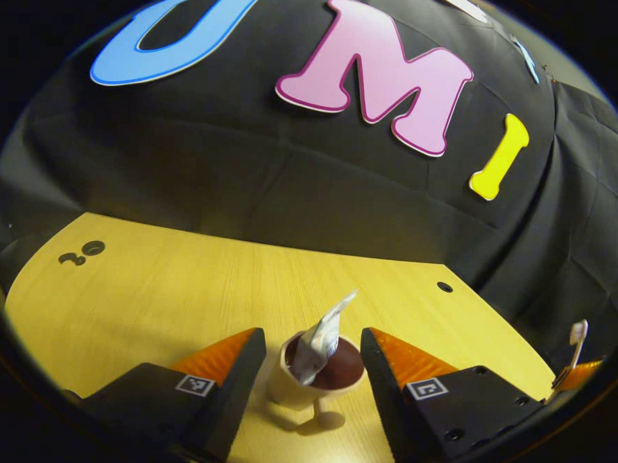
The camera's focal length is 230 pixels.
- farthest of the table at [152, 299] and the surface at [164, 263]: The surface at [164, 263]
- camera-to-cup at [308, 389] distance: 0.126 meters
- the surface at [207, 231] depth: 0.431 meters
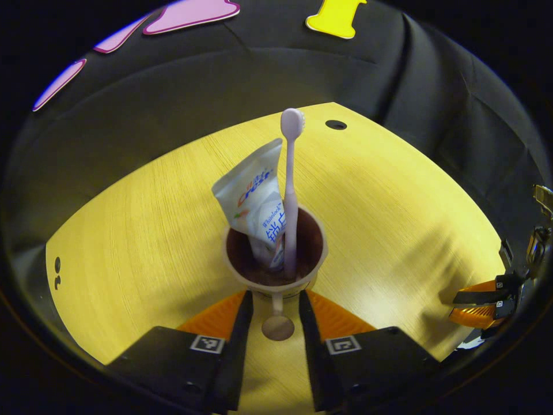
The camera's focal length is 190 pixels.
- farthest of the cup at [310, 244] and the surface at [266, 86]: The surface at [266, 86]
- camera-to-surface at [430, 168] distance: 0.329 meters
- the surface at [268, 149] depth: 0.094 meters
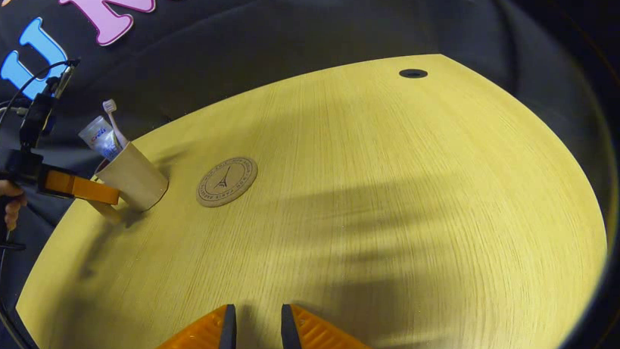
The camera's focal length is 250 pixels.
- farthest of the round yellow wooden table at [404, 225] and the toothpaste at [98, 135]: The toothpaste
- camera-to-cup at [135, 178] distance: 0.283 meters
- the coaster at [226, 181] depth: 0.302 meters
